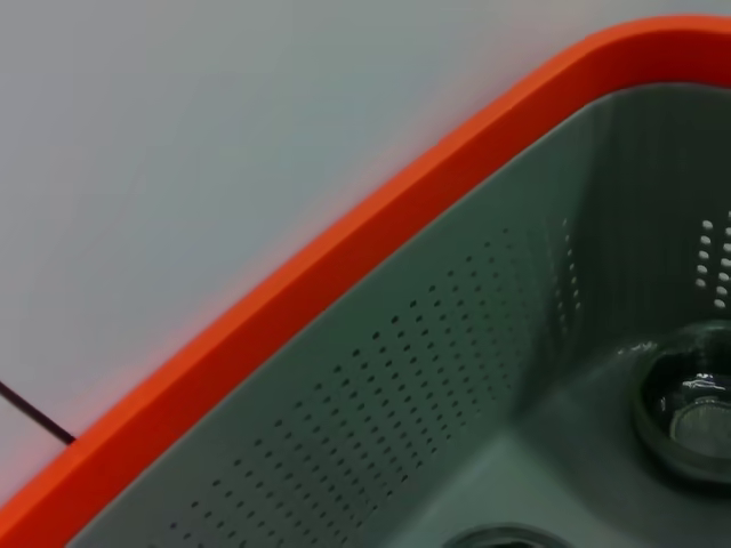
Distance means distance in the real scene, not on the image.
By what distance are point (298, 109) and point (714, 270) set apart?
0.21 meters

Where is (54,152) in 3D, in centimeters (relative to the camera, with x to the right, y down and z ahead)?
(-7.7, -3.2, 17.8)

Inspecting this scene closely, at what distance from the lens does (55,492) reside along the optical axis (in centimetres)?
21.5

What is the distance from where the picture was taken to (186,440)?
236 millimetres

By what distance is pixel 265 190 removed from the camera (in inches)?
8.86

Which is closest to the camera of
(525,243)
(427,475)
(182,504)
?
(182,504)

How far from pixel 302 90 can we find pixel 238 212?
0.04 meters

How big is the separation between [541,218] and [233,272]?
0.452 ft

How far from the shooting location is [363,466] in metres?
0.31

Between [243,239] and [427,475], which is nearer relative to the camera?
[243,239]

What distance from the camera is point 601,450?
354mm

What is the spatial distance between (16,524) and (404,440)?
6.59 inches

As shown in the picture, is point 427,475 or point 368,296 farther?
point 427,475

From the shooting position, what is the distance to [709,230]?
0.30 meters

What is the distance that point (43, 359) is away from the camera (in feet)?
0.67

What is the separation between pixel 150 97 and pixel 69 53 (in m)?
0.02

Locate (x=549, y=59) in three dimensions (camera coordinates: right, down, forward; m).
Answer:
(0.072, -0.082, 0.263)

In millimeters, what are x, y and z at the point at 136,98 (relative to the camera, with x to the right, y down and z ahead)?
(-58, -48, 185)

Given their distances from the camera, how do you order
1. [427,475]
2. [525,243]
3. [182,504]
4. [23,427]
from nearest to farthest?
[23,427] → [182,504] → [525,243] → [427,475]

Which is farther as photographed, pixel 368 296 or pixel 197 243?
pixel 368 296

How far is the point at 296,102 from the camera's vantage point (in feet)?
0.71

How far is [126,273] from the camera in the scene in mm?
207

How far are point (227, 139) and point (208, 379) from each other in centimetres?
7.9
